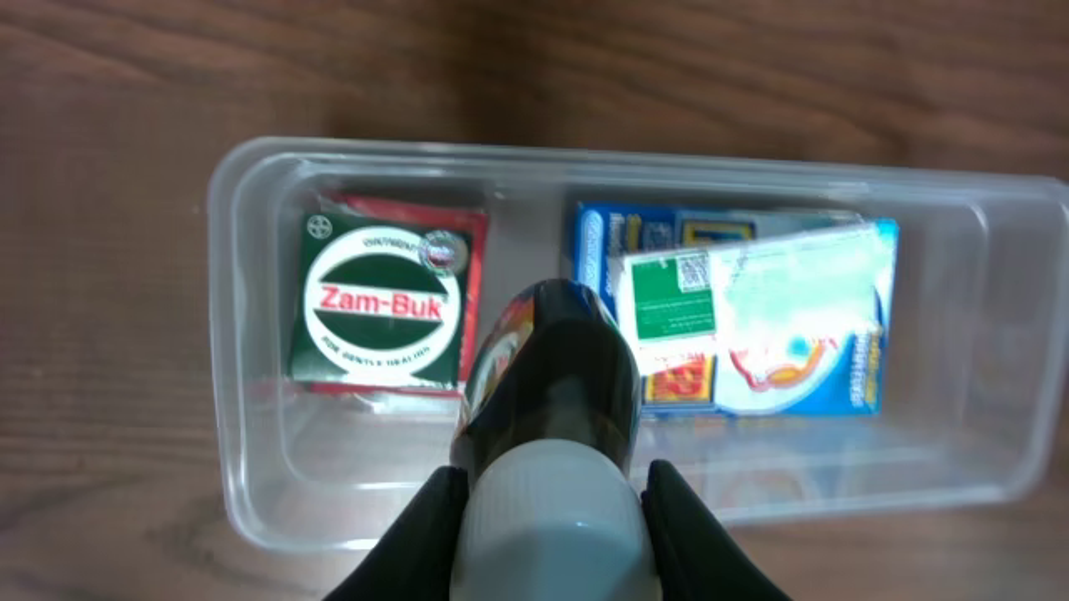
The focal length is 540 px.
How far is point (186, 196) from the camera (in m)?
0.24
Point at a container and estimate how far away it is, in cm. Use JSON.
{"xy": [331, 458], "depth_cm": 27.1}
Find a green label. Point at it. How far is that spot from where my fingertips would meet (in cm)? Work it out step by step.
Where the fingertips would meet: at (533, 493), depth ≈ 9.5 cm
Green label: at (670, 281), depth ≈ 22.7 cm
Forward = object depth - fingertip depth = 22.7 - 9.5 = 13.2 cm
Right of the fingertips ≈ 5.6 cm
Down from the fingertips ≈ -4.2 cm
Total distance = sqrt(forward^2 + right^2 + down^2) = sqrt(13.2^2 + 5.6^2 + (-4.2)^2) = 14.9 cm
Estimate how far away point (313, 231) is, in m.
0.19
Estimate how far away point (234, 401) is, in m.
0.17
